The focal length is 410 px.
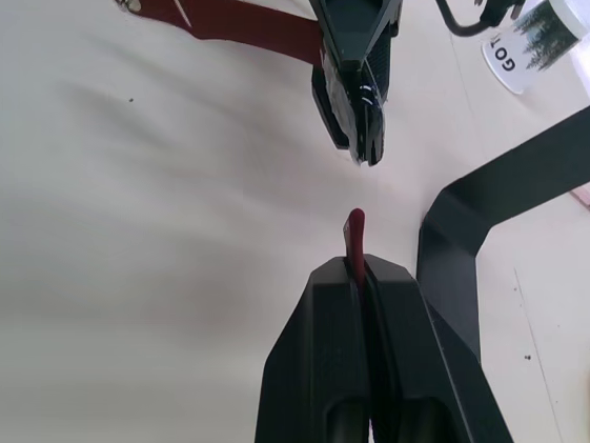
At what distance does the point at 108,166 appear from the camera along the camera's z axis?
6.74 inches

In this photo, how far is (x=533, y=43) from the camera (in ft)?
1.42

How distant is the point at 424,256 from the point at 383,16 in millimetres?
176

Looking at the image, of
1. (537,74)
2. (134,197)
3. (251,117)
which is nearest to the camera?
(134,197)

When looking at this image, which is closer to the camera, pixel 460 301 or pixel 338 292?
pixel 338 292

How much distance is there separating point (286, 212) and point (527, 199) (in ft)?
0.50

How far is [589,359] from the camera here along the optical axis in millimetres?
313

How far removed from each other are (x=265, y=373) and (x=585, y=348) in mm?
350

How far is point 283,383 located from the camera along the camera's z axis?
0.206ft

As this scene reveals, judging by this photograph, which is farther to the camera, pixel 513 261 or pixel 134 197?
pixel 513 261

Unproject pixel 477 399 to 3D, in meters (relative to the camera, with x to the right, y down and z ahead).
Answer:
(0.026, 0.026, 0.059)

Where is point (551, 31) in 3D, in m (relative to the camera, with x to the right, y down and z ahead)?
(0.264, -0.196, 0.420)

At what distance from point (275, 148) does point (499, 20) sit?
0.12m

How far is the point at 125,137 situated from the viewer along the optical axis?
0.18 m

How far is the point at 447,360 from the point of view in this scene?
0.06 meters

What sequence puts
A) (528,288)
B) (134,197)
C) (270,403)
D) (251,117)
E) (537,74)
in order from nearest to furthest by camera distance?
(270,403) → (134,197) → (251,117) → (528,288) → (537,74)

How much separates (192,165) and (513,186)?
0.609 ft

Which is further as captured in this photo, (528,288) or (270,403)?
(528,288)

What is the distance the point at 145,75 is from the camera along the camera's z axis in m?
0.20

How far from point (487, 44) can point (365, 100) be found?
1.481 feet

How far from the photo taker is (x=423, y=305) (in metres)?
0.07

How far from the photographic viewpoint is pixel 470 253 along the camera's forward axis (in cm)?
27.7

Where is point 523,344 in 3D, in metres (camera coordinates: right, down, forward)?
(0.155, 0.084, 0.276)
